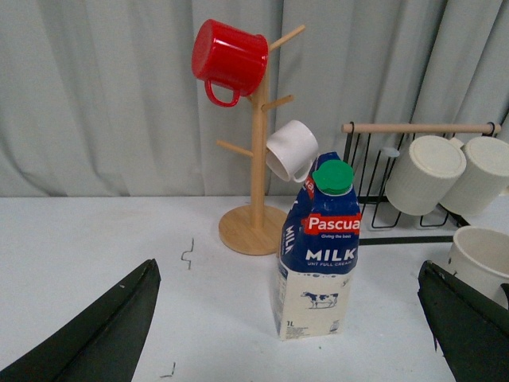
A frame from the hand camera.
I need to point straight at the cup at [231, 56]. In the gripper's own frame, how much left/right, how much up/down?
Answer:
Aligning the claw with the cup at [231, 56] in the tool frame takes 0.034 m left and 0.029 m up.
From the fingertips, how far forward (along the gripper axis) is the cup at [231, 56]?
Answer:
The cup at [231, 56] lies ahead of the gripper tips, along the gripper axis, by 0.297 m.
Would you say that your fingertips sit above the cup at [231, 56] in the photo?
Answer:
No.
